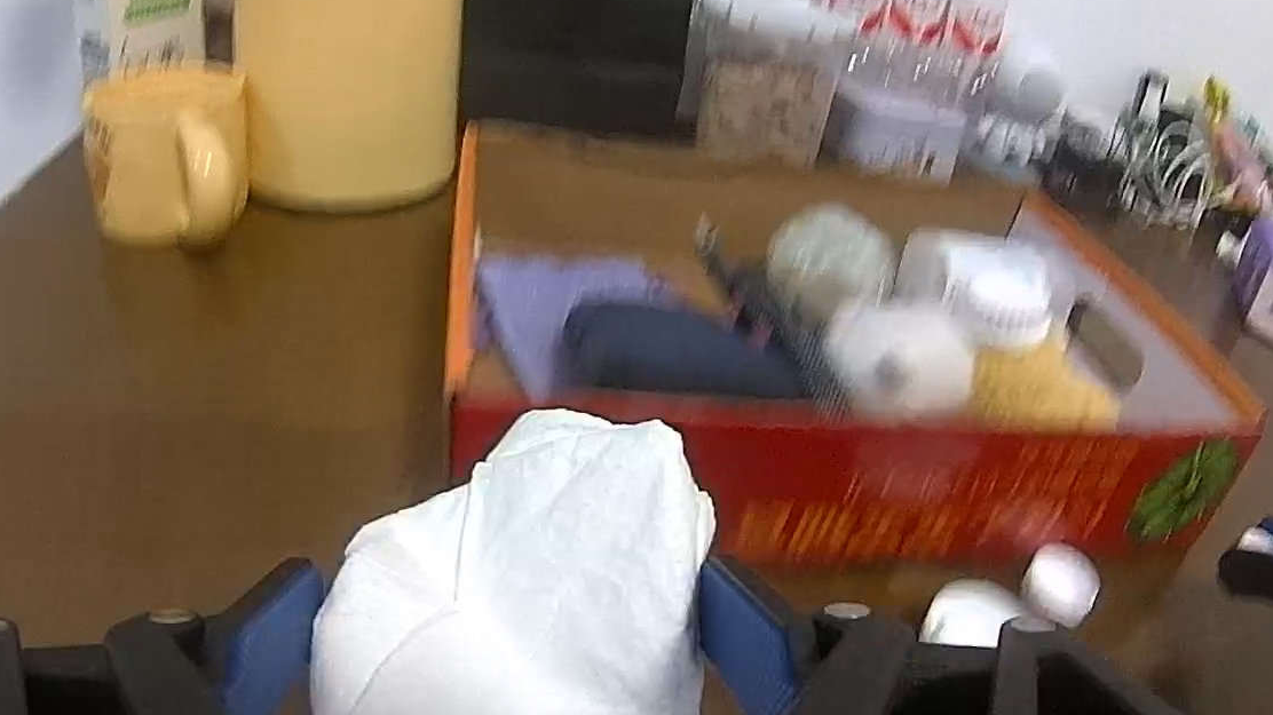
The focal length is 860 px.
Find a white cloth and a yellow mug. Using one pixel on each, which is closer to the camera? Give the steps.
White cloth: pixel (508, 628), depth ≈ 12.0 cm
Yellow mug: pixel (165, 133), depth ≈ 40.4 cm
Compare the depths: 12.0 < 40.4
Closer: white cloth
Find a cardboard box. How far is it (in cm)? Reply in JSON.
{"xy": [807, 489], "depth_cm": 24.2}
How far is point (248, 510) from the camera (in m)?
0.279
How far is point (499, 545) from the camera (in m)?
0.129
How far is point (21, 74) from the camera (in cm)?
66.5
